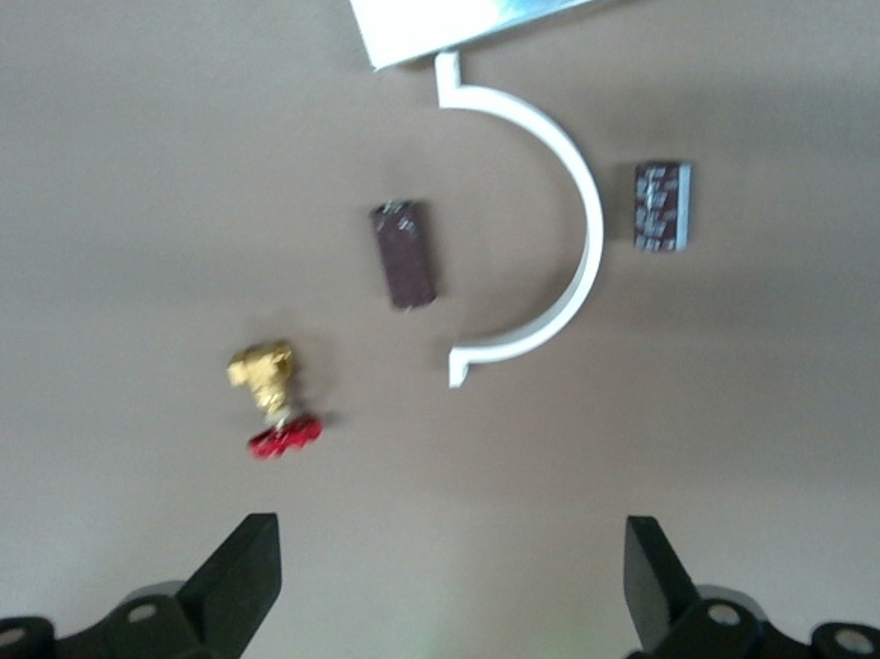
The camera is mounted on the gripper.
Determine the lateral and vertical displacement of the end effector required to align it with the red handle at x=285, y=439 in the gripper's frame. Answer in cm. Left: 13.0cm, down: 3.6cm
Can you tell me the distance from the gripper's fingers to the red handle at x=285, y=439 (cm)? About 27.1cm
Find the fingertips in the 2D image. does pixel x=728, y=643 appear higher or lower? Lower
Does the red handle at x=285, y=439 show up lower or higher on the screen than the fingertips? Higher
